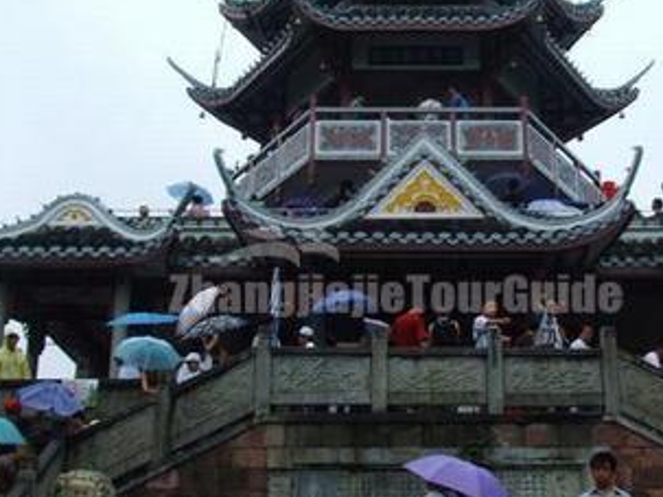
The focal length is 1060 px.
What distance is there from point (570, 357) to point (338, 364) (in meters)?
2.45

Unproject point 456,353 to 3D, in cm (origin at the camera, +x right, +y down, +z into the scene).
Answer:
(132, 111, 1107)

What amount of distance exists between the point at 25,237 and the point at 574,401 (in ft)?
34.4

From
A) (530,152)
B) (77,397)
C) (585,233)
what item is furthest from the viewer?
(530,152)

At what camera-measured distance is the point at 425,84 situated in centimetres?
2079

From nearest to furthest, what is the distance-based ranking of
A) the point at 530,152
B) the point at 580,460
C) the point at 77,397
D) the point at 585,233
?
the point at 580,460 < the point at 77,397 < the point at 585,233 < the point at 530,152

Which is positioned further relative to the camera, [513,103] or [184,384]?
[513,103]

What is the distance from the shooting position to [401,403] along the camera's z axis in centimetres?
1093

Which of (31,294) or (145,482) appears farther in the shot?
(31,294)

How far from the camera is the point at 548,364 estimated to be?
11003 millimetres

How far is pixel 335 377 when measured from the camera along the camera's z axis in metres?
11.0

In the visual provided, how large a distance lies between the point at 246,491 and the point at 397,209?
6265 millimetres

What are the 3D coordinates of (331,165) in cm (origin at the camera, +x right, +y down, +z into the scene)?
(1, -145, 1851)

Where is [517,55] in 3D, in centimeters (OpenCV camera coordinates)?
(372, -384, 2091)

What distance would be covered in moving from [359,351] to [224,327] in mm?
4439

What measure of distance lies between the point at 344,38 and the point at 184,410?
11.1 meters

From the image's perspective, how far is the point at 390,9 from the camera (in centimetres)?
2032

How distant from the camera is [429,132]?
17.2 meters

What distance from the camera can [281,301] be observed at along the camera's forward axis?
51.5 feet

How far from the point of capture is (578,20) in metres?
22.9

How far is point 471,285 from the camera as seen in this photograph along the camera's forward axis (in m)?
15.8

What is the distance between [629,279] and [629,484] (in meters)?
8.12

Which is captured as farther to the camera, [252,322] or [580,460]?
[252,322]
